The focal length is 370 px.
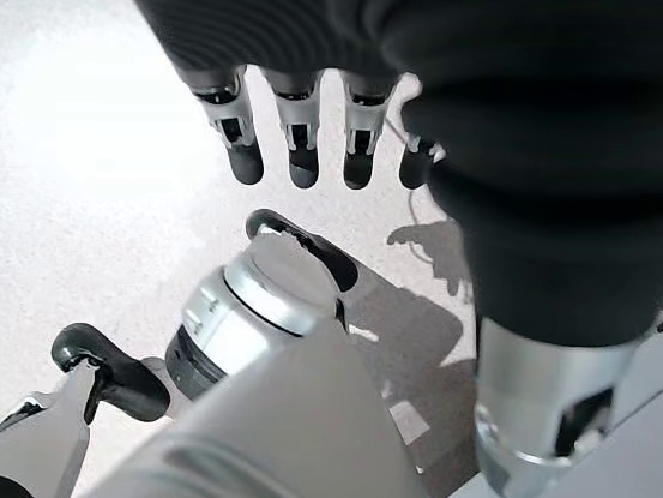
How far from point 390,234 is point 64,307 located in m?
0.529

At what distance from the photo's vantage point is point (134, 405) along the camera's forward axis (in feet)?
1.876

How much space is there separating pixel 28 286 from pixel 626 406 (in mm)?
891

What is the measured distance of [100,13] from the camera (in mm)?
546

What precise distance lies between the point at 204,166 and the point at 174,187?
5.7 centimetres

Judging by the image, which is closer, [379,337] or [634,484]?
[634,484]

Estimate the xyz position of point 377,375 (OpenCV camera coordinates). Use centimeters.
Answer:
(7.9, 22.1, 62.8)

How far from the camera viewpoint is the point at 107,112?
555 millimetres

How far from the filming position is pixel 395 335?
24.52 inches

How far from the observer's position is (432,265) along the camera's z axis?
0.617 metres

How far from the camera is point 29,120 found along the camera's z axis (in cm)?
55.1

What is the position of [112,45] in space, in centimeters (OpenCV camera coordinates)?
(-30.9, -28.3, 54.8)

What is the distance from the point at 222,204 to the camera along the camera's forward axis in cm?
57.7

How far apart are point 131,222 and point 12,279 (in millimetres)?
203

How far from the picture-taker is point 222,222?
58.0 centimetres

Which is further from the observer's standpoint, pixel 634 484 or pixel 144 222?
pixel 144 222

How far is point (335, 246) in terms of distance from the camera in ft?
1.949

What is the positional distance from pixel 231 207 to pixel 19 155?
31.2 cm

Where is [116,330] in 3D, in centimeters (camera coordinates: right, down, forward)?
(-34.4, 13.1, 57.5)

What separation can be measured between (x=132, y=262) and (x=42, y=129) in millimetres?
223

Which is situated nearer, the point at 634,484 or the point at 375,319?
the point at 634,484
